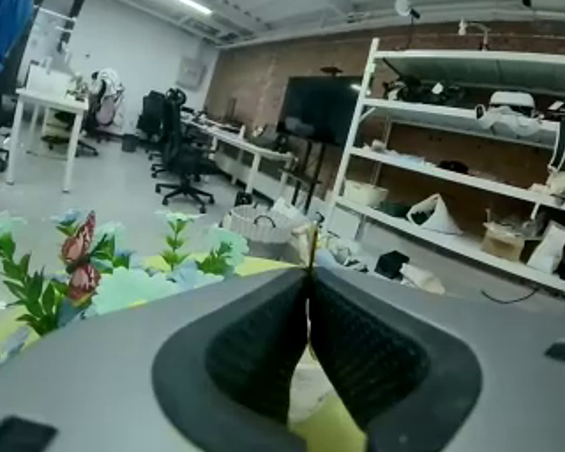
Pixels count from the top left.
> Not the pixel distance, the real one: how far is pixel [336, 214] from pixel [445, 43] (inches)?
~90.8 in
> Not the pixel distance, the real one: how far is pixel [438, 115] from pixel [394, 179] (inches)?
~37.9 in
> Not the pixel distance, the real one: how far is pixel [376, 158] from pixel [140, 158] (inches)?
~161.4 in
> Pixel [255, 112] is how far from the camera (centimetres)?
Pixel [255, 112] sits about 455.0 cm away.
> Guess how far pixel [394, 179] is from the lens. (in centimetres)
Around 259.4 cm.
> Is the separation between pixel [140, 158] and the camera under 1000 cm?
Yes
